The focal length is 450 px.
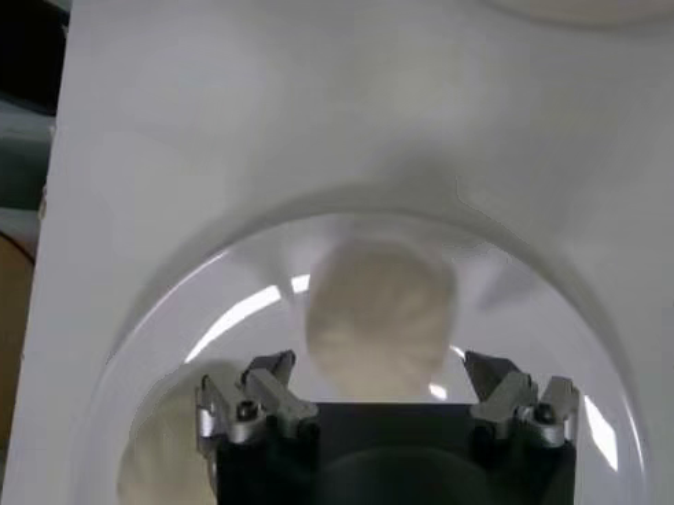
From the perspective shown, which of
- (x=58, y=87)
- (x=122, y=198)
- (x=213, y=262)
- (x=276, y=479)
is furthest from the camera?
(x=58, y=87)

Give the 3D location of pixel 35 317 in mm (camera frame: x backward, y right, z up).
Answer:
(-277, -181, -39)

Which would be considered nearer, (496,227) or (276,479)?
(276,479)

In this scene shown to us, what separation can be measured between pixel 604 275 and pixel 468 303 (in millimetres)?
86

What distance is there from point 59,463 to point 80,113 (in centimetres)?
21.0

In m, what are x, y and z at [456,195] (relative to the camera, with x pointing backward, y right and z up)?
(-0.267, 0.072, 0.034)

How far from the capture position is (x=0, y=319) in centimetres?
101.3

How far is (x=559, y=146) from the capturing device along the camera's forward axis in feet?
0.870

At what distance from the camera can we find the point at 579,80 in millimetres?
266

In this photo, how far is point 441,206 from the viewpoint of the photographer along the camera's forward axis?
267 mm

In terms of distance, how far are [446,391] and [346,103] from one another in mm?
183

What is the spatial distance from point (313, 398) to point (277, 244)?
0.093 meters

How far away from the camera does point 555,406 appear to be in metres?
0.151

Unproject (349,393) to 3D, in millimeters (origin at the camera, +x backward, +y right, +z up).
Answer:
(-264, 8, -83)

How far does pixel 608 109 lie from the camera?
264 mm

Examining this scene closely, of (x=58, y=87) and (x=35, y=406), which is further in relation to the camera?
(x=58, y=87)

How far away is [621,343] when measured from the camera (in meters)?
0.259

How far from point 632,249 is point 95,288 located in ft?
1.063

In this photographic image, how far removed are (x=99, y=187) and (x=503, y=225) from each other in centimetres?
24.5

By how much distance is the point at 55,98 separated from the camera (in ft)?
2.498

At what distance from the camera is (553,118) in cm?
26.6

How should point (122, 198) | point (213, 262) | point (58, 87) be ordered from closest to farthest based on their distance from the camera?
point (213, 262), point (122, 198), point (58, 87)

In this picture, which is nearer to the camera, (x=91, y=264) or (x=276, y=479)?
(x=276, y=479)
